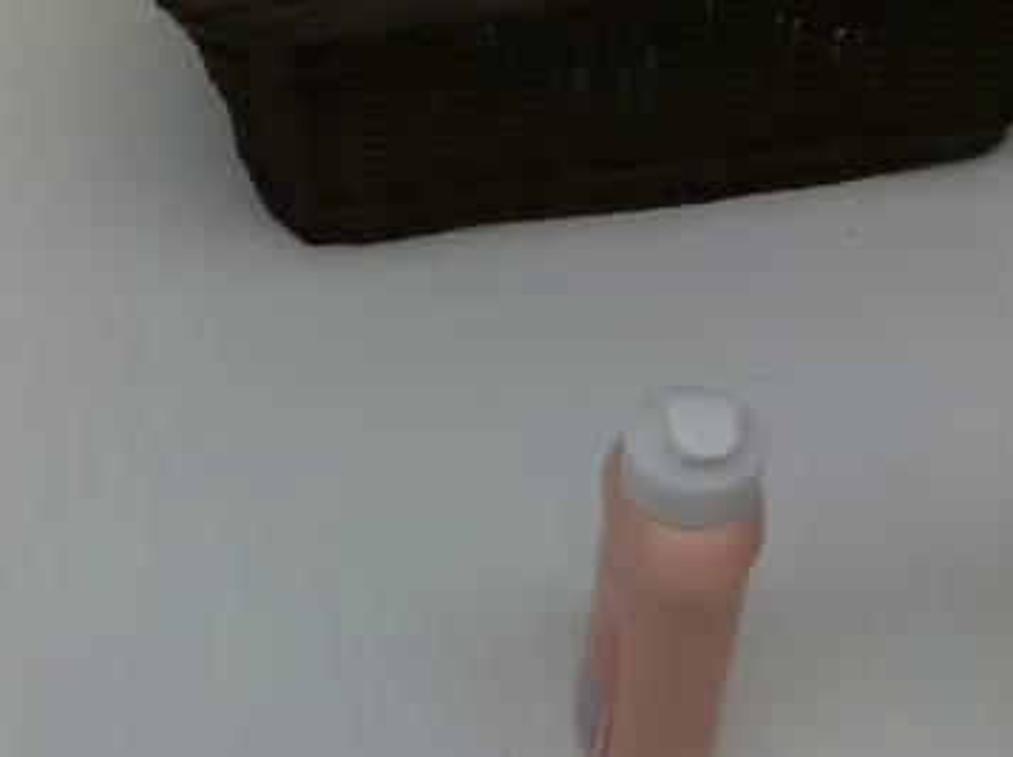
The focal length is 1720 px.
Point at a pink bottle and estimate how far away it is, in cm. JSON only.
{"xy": [685, 474], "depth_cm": 34.0}
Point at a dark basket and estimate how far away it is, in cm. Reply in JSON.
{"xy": [753, 49], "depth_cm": 49.5}
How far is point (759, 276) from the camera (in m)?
0.532
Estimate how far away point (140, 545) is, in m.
0.475
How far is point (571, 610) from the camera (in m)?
0.459
